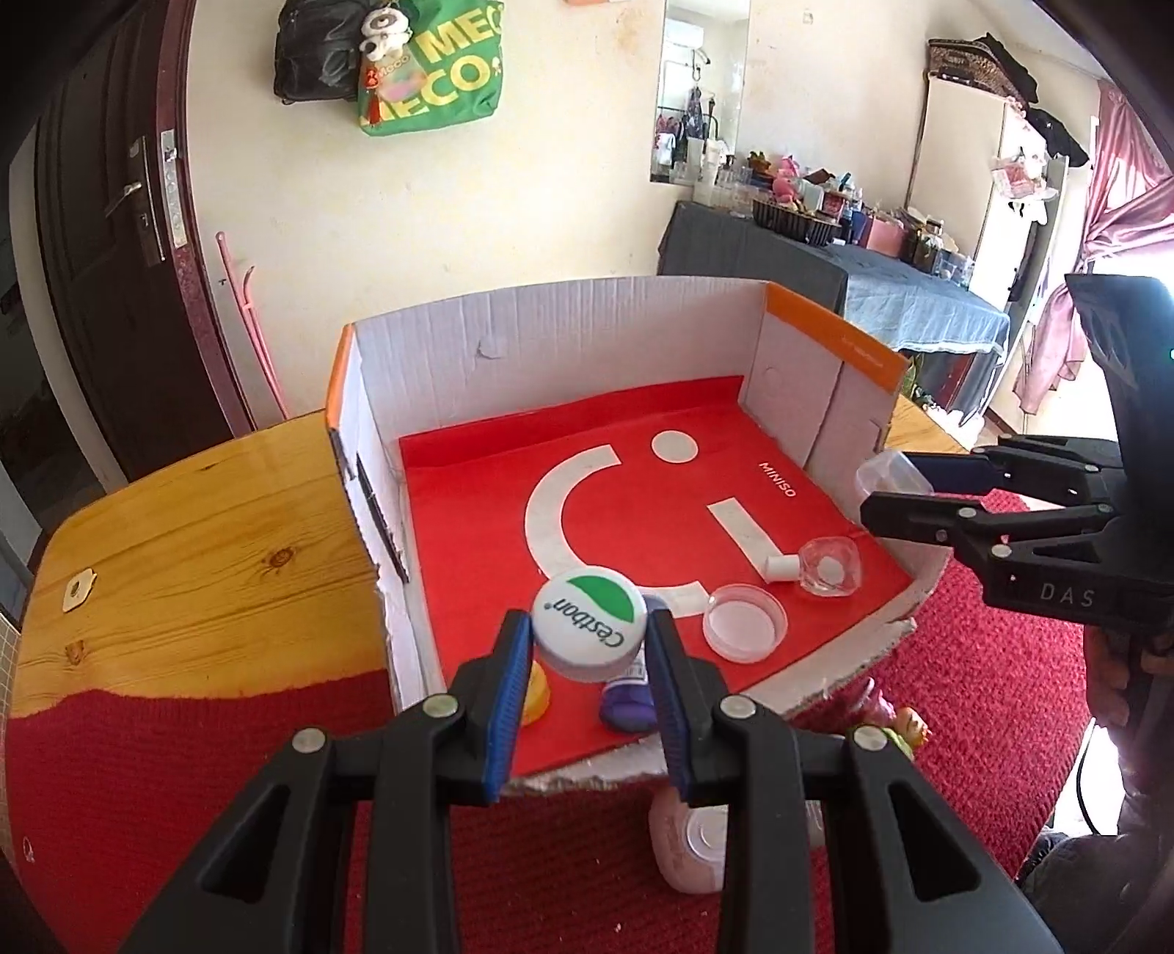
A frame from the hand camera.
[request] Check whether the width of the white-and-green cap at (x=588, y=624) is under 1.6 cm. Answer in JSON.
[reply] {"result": false}
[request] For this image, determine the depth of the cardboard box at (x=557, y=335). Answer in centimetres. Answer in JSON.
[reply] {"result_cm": 25.9}
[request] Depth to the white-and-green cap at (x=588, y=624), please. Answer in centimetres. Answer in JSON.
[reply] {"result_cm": 11.3}
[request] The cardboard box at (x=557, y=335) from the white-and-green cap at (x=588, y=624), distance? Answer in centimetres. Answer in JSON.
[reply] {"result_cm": 20.0}
